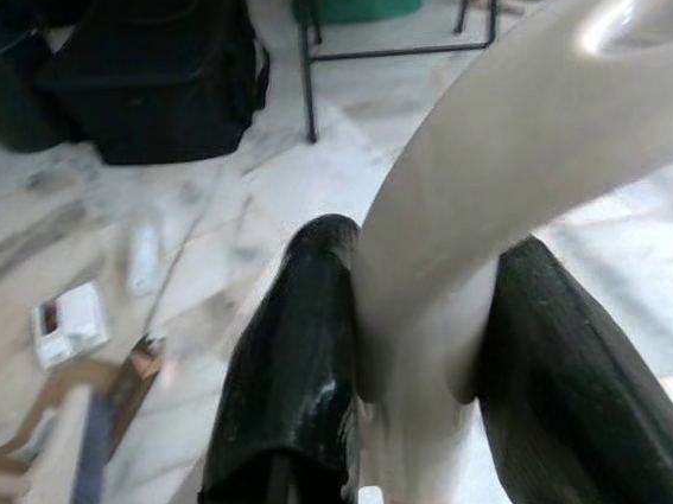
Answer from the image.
**Could you tell me how far apart point x=558, y=146 and point x=29, y=420 really are in inches? Round it. Say it as you would aloud.**
thirty-seven inches

**Work out how far point x=335, y=134 is from the camera's viewpoint. In inches, please. Round it. Say it as you would aloud.**
forty-two inches

**How far does point x=653, y=141 lie from the point of view of this shot in inches? Round it. Say it as you would aloud.**
three inches

**So how far away from us is point x=558, y=146 in this picture in inches? Round it. Say it as you would aloud.**
three inches

**Say the depth of point x=29, y=420. In inches, please. Round it. Say it as you would aloud.**
thirty-one inches

**Give me the depth of point x=54, y=76. In inches, please. Round it. Say it as you would aloud.**
thirty-five inches

